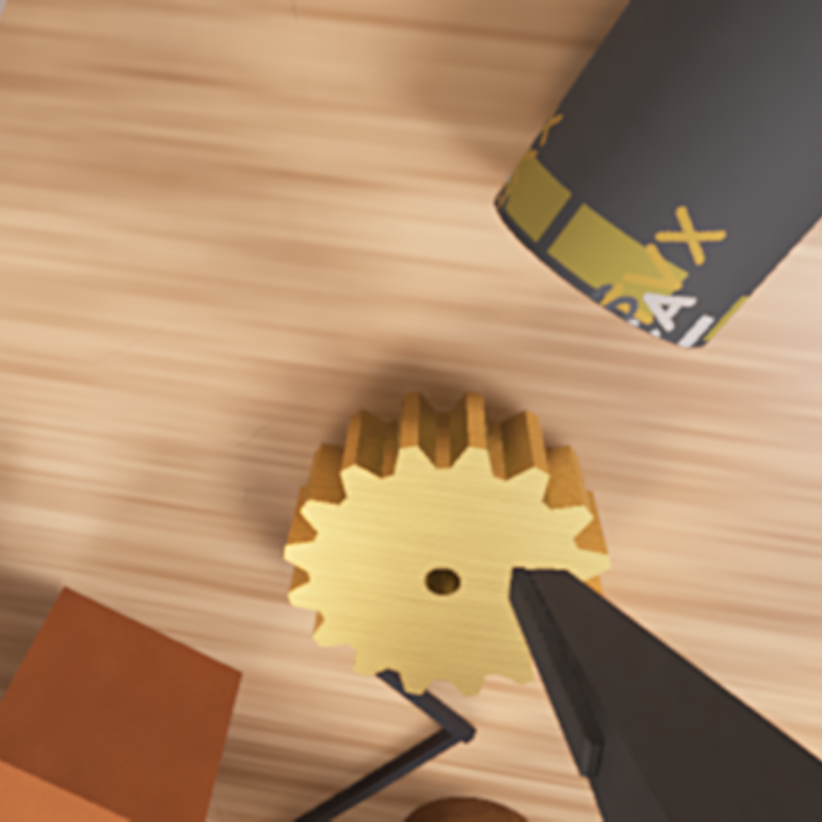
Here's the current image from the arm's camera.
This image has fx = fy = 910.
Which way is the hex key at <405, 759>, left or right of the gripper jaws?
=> For the hex key at <405, 759>, it's right.
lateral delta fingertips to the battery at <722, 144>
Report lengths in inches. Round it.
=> Just about 2 inches right.
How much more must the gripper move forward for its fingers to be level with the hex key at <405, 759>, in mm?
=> The hex key at <405, 759>: 46 millimetres.
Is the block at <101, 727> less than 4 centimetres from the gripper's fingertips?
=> no
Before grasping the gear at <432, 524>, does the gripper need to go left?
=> no
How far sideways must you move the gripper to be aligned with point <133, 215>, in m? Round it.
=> Approximately 0.01 metres left.
